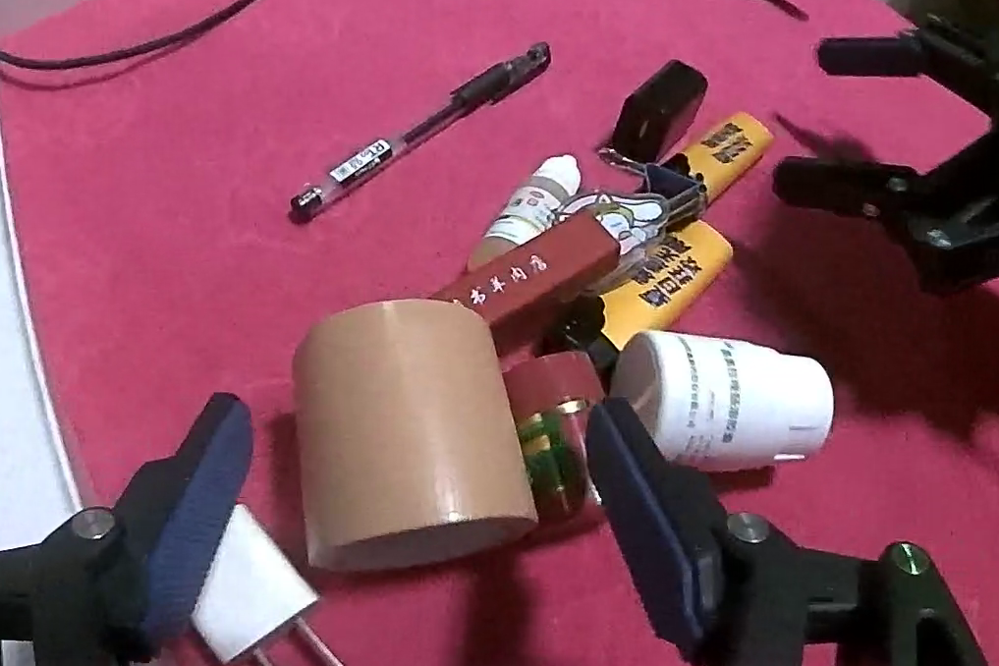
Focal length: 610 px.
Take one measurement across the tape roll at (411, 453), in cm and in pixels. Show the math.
Physical size ≈ 4.3 cm
Edge pixels: (300, 452), (510, 413)
Size in pixels = sqrt((510 - 300)^2 + (452 - 413)^2) = 214 px
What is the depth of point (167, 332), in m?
0.173
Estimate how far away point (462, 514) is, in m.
0.099
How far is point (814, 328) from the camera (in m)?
0.185
